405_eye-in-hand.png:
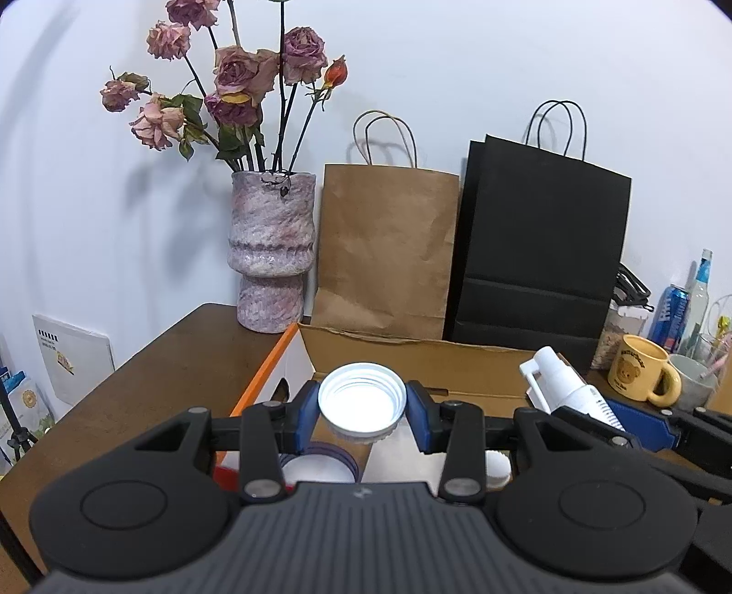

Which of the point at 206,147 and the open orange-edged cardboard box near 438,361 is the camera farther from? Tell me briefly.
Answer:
Probably the point at 206,147.
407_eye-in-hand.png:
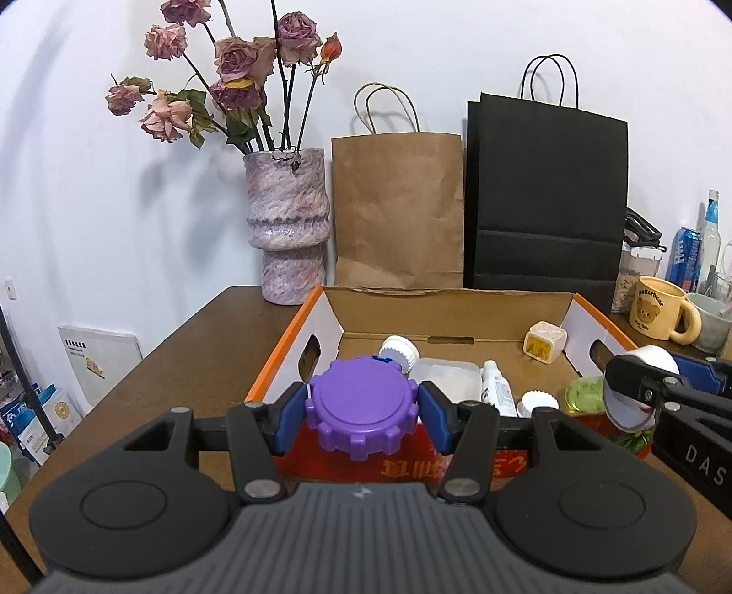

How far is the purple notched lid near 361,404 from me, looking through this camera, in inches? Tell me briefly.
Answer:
5.6 inches, roughly.
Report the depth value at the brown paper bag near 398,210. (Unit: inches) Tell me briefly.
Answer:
Roughly 20.0 inches from the viewpoint.
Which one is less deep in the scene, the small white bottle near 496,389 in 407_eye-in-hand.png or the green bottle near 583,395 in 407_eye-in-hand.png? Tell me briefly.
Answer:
The green bottle, it seems.
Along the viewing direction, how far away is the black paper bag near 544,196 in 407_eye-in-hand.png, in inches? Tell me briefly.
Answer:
Depth: 16.8 inches.
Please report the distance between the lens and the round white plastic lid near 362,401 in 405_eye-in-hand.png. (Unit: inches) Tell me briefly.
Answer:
5.6 inches, roughly.
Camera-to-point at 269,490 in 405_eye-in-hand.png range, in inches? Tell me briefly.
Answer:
2.3 inches.
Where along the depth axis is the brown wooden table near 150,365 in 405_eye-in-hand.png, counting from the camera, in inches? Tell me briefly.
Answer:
It's about 15.0 inches away.
